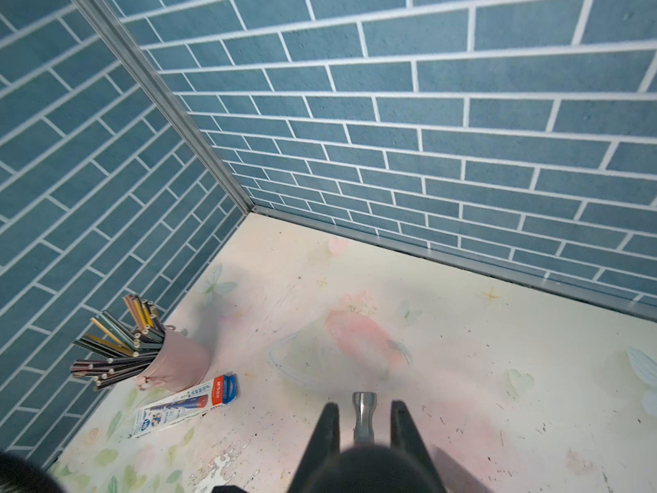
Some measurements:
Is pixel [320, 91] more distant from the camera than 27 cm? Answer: yes
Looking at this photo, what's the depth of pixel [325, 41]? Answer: 36.5 cm from the camera.
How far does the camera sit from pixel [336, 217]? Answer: The depth is 68.8 cm.
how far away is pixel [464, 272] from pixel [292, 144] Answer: Roughly 40.7 cm in a straight line.
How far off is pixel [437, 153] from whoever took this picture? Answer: Maybe 39.5 cm.
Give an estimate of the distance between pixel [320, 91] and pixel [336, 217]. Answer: Roughly 30.2 cm.
